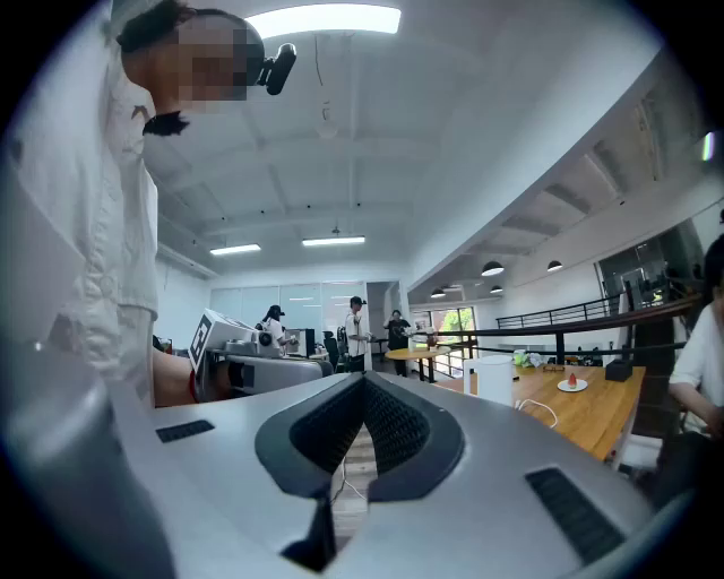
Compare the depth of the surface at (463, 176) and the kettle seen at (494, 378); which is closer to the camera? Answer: kettle seen at (494, 378)
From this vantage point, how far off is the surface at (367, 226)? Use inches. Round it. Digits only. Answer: 160
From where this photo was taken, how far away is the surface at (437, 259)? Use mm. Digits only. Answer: 2875
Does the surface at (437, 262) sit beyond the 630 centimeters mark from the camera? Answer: no
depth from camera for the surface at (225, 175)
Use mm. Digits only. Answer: 2236
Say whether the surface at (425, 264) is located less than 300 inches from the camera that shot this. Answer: yes
